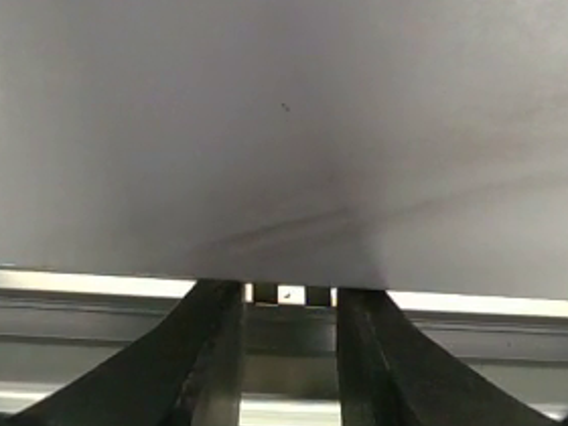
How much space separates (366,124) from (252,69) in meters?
0.016

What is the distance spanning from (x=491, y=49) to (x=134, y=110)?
4.2 cm

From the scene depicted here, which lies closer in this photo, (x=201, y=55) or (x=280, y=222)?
(x=201, y=55)

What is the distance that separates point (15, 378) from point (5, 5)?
0.081 metres

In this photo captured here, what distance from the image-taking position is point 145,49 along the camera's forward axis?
88mm

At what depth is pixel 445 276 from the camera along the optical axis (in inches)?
4.67

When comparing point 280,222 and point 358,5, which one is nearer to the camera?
point 358,5

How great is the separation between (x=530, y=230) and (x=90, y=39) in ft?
0.211

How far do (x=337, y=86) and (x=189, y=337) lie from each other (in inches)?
1.57

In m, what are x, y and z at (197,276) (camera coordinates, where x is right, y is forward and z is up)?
(-0.013, 0.118, -0.009)

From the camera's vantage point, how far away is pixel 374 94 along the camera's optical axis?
9.3 cm

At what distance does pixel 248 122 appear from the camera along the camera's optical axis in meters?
0.096

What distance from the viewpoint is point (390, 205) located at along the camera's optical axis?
0.352 ft

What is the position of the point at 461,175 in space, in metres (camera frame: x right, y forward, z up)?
(0.023, 0.103, 0.005)

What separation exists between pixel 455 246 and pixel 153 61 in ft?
0.167

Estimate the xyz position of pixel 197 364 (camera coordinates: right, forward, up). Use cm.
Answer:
(-1.1, 10.2, -1.9)

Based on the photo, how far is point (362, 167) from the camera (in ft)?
0.334

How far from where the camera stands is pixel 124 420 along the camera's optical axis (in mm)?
80

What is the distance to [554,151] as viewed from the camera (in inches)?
3.96

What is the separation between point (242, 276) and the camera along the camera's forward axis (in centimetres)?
11.8

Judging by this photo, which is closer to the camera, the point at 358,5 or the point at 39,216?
the point at 358,5
